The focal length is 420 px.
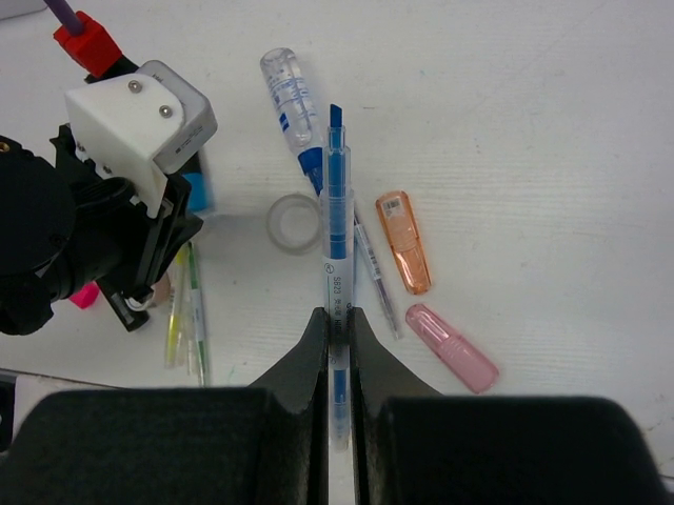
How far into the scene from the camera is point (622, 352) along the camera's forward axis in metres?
0.307

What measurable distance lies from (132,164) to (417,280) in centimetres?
21.7

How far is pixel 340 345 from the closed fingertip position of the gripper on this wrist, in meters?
0.019

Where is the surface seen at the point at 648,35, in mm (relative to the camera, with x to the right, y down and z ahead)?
(225, -167, 305)

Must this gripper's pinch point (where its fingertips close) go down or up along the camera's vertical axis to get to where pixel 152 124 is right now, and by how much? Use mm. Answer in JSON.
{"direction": "up", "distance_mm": 81}

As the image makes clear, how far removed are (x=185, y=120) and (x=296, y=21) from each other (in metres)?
0.226

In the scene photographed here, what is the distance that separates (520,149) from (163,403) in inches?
13.50

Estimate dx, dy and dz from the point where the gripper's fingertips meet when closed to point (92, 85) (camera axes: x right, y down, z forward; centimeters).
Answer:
(-11.8, -10.0, 4.4)

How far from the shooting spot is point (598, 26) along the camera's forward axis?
31.3cm

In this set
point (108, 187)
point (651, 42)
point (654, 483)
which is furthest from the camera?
point (651, 42)

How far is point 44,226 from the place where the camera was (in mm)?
163

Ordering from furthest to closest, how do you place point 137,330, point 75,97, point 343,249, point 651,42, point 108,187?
point 137,330 → point 651,42 → point 108,187 → point 75,97 → point 343,249

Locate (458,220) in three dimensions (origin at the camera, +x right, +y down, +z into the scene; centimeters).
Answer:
(9.2, -3.1, 33.5)

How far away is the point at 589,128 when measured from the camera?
0.314 m

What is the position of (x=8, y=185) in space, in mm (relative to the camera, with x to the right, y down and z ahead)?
(-129, -28, 157)

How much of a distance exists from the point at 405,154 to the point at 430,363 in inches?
6.87

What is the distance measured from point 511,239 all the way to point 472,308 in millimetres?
63

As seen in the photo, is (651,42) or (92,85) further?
(651,42)

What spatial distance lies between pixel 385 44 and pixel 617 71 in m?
0.181

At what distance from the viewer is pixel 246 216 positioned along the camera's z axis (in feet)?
1.240

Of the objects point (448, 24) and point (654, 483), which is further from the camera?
point (448, 24)

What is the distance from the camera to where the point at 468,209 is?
0.334m

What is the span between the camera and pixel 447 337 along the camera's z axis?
1.072 feet

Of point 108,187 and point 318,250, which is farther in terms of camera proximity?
point 318,250

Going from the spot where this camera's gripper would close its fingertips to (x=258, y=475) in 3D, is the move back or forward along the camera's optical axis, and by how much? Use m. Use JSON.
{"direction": "back", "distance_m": 0.110}

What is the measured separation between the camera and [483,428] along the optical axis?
3.2cm

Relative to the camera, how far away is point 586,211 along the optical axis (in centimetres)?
31.4
